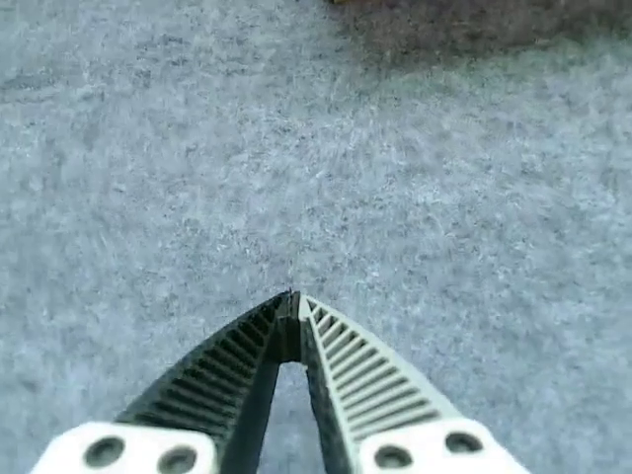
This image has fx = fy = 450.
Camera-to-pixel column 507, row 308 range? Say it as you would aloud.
Fourteen centimetres
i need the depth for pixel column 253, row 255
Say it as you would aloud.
Fifteen centimetres
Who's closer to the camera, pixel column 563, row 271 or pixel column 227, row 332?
Pixel column 227, row 332
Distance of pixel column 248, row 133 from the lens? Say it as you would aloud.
Sixteen centimetres
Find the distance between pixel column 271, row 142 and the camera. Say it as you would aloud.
Fifteen centimetres
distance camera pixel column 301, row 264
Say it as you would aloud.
Fourteen centimetres
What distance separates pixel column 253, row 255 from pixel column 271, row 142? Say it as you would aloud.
Four centimetres
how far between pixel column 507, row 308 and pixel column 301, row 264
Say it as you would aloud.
Six centimetres
